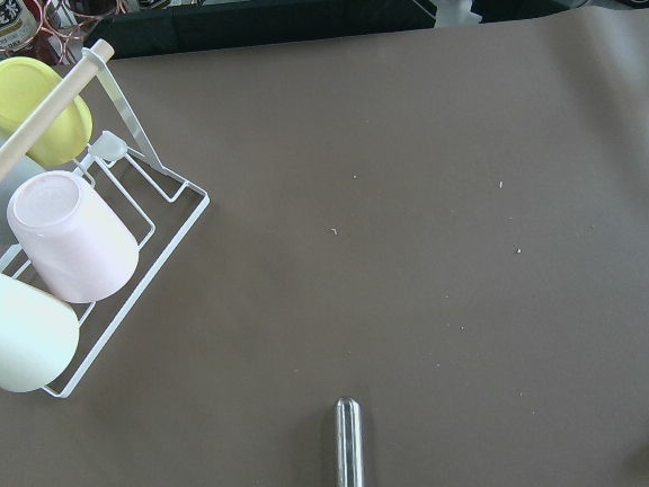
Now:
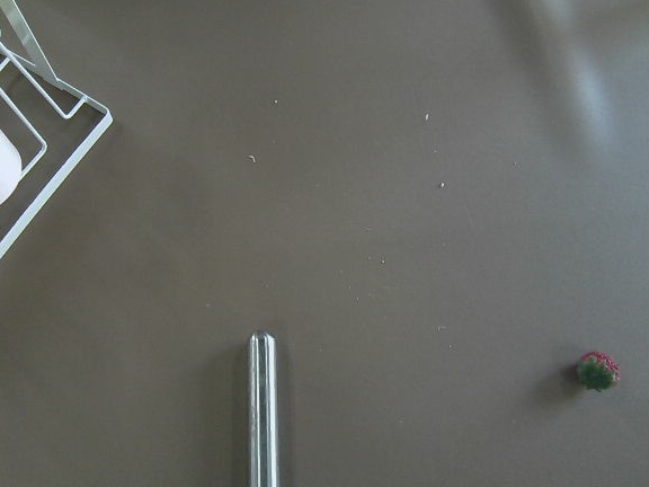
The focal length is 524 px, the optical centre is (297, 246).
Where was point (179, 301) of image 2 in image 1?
[270, 367]
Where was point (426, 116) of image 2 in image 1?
[500, 184]
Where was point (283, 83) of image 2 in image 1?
[361, 160]
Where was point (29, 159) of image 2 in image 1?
[140, 239]
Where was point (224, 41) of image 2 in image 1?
[307, 123]
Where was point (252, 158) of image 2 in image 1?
[334, 231]
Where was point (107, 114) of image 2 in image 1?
[205, 196]
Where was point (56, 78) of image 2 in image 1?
[162, 166]
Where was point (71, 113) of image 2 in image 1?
[175, 196]
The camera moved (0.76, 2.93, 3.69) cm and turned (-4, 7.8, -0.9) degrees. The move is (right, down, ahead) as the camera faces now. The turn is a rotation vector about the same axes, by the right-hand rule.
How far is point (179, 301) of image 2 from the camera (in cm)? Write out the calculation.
In image 1: (270, 367)
Lens distortion: small
With the camera's turn undone = (270, 367) rotated by (4, -7.8, 0.9) degrees = (197, 330)
Disparity in y = 330 - 301 = 29 px
Pixels from centre = 330 - 246 = 84 px
Depth = (focal length × move down - pixels from centre × move ahead) / disparity = (524 × 2.93 - 84 × 3.69) / 29 = (1535.32 - 309.96) / 29 = 1225.36 / 29 = 42.3 cm
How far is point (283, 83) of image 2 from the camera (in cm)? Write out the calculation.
In image 1: (361, 160)
Lens distortion: small
With the camera's turn undone = (361, 160) rotated by (4, -7.8, 0.9) degrees = (291, 123)
Disparity in y = 123 - 83 = 40 px
Pixels from centre = 123 - 246 = -123 px
Depth = (focal length × move down - pixels from centre × move ahead) / disparity = (524 × 2.93 - (-123) × 3.69) / 40 = (1535.32 - (-453.87)) / 40 = 1989.19 / 40 = 49.7 cm
